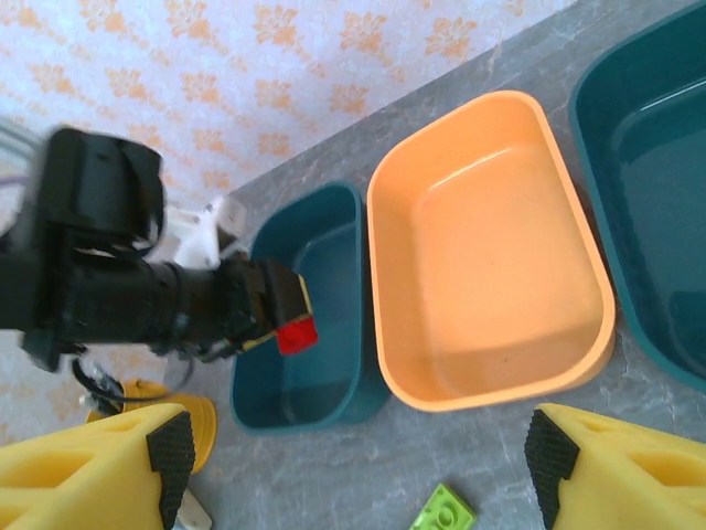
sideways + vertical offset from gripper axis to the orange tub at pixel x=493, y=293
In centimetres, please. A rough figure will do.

11 to the right, 11 down

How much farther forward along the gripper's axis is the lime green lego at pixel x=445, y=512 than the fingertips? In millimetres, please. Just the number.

129

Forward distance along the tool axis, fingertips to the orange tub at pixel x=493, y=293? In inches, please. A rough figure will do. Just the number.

9

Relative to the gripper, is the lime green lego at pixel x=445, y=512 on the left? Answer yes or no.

No

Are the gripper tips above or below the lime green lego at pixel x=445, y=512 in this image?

Above

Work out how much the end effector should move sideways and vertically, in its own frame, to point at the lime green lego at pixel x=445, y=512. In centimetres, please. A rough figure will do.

6 to the right, 22 down

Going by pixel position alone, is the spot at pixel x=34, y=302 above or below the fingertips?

Above

